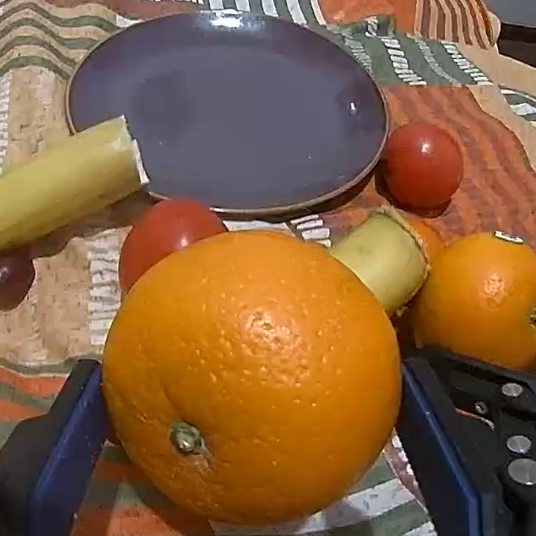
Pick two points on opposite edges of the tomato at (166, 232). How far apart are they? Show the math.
True span ≈ 4.0 cm
Opposite edges: (119, 262), (207, 207)
Span in pixels = √((207 - 119)² + (262 - 207)²) = 104 px
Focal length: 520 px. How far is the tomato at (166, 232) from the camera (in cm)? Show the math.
Distance from the camera = focal length × true span / span in pixels = 520 × 4.0 / 104 = 20.0 cm
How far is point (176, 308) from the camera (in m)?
0.099
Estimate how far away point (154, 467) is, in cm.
10.0
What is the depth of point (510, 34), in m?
1.903
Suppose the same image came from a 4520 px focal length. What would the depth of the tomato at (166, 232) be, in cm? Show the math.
Distance from the camera = focal length × true span / span in pixels = 4520 × 4.0 / 104 = 173.8 cm
